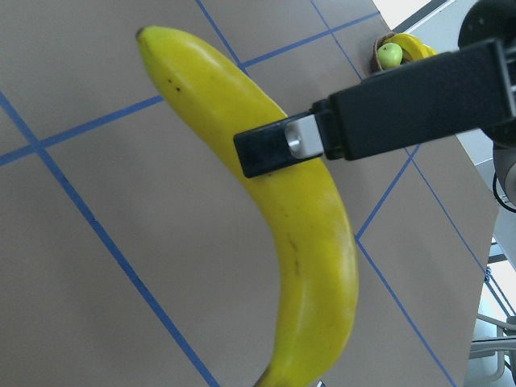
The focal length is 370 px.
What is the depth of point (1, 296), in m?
0.35
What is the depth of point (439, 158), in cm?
112.8
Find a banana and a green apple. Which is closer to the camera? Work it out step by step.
Banana: pixel (221, 104), depth ≈ 18.8 cm
Green apple: pixel (389, 52), depth ≈ 101.6 cm
Compare the depths: 18.8 < 101.6
Closer to the camera: banana
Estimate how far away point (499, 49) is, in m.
0.13
